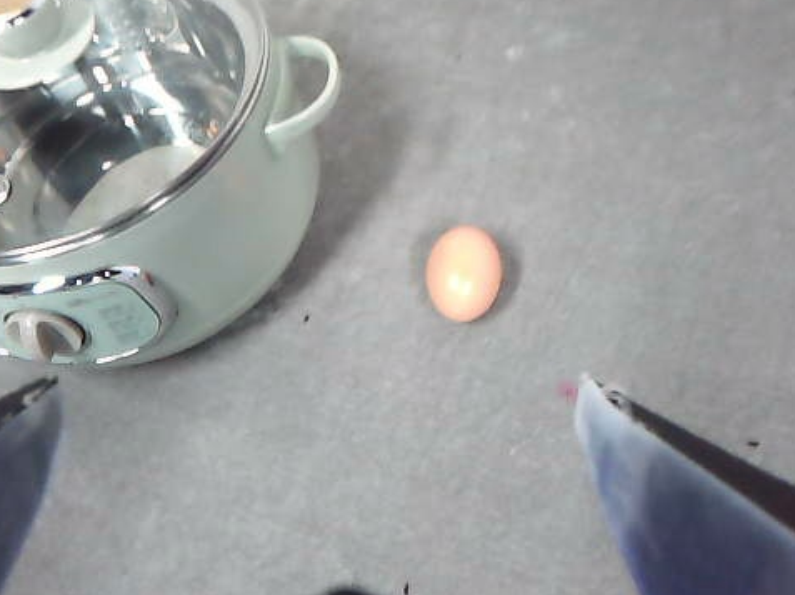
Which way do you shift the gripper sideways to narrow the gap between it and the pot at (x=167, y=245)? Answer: left
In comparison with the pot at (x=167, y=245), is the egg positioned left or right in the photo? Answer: right
